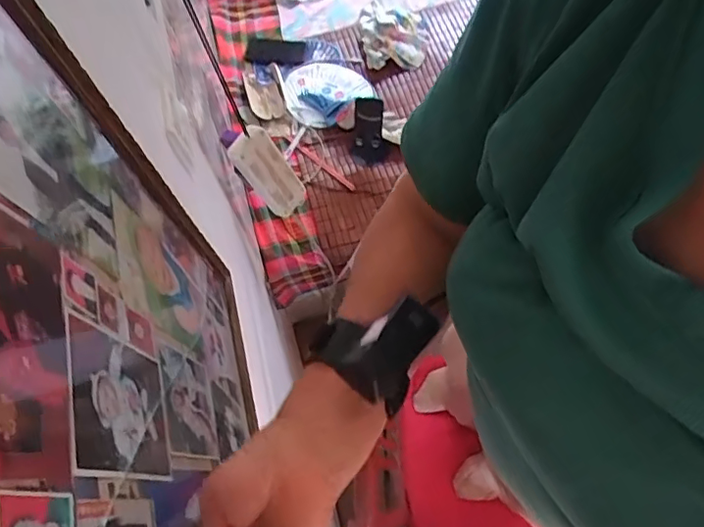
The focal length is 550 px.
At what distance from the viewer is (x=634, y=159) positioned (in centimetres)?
20.7

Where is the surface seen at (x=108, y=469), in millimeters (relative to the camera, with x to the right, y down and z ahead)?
(-127, 107, 286)

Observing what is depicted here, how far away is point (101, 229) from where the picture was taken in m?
0.365

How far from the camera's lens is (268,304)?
1233mm

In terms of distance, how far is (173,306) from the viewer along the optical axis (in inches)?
18.86

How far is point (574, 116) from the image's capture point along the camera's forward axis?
223mm

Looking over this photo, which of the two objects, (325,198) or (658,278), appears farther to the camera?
(325,198)

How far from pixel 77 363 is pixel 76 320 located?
0.025 metres

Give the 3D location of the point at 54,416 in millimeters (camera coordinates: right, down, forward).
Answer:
(-135, 70, 250)

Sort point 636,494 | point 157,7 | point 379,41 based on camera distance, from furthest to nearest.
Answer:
point 379,41
point 157,7
point 636,494

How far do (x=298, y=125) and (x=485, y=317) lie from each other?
1097 mm

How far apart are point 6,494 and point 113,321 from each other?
0.151m

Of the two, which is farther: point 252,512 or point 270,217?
point 270,217

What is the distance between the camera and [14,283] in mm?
249

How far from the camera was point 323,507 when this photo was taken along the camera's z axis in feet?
1.120

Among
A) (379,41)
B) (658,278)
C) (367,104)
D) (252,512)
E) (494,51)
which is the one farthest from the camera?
(379,41)

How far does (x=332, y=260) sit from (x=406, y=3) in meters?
0.862

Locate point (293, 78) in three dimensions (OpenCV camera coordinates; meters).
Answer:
(-0.141, -0.446, 1.323)

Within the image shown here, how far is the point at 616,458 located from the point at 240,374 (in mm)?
487

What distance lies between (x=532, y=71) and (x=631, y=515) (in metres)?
0.194

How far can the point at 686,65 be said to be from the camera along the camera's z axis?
0.192m

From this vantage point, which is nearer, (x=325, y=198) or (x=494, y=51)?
(x=494, y=51)

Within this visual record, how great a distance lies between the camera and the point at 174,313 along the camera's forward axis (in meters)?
0.480
